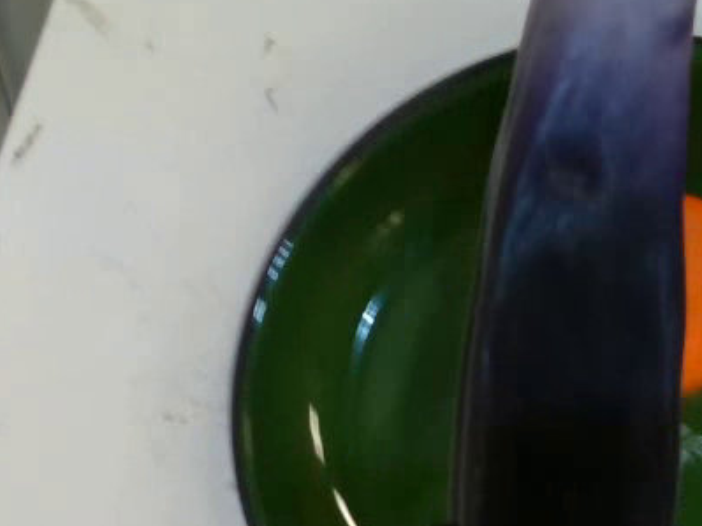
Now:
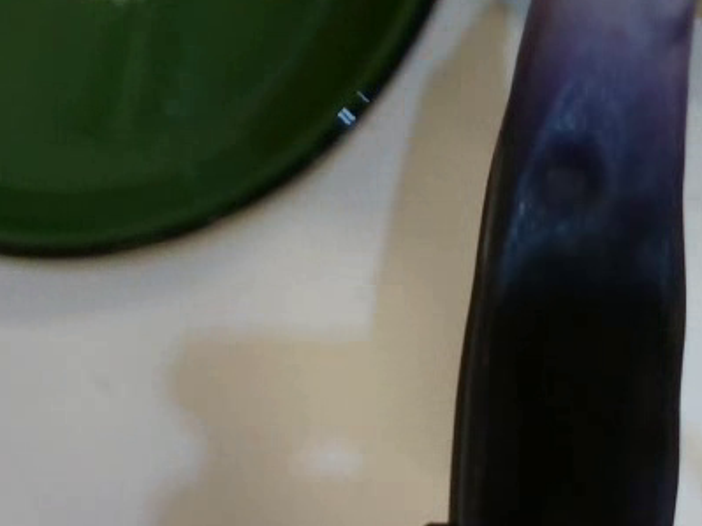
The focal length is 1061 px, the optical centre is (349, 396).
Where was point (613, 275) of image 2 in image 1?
moved
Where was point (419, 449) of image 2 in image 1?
out of view
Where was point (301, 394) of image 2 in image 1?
out of view
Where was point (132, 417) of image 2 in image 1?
out of view
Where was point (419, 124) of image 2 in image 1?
out of view
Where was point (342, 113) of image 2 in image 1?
out of view
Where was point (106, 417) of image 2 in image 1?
out of view
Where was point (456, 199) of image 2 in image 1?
out of view
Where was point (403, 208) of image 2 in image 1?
out of view
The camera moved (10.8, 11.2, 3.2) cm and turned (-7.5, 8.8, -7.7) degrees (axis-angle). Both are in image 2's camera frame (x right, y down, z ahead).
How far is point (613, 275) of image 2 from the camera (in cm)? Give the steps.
Match in image 1: it moved, so can't triangulate
Depth: about 16.0 cm
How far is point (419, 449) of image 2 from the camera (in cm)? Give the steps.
Match in image 1: out of view, so can't triangulate
Depth: about 31.0 cm
